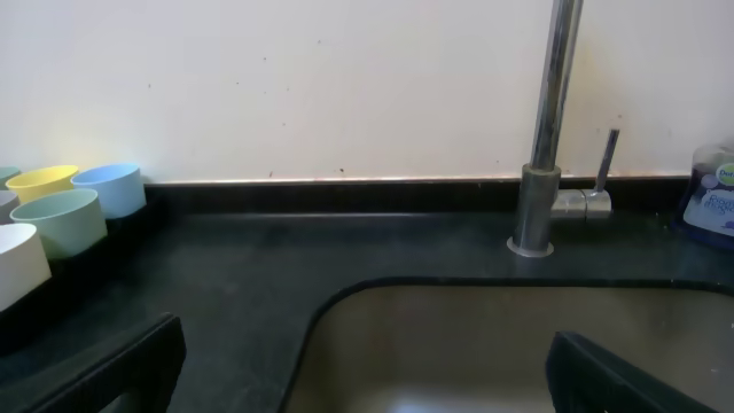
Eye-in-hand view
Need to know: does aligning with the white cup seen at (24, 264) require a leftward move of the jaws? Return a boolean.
true
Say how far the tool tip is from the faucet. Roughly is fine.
roughly 350 millimeters
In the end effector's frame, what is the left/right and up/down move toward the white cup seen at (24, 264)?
310 millimeters left / 126 millimeters down
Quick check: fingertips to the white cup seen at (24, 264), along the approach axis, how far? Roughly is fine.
roughly 197 millimeters
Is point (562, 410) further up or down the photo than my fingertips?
down
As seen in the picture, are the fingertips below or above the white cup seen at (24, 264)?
below
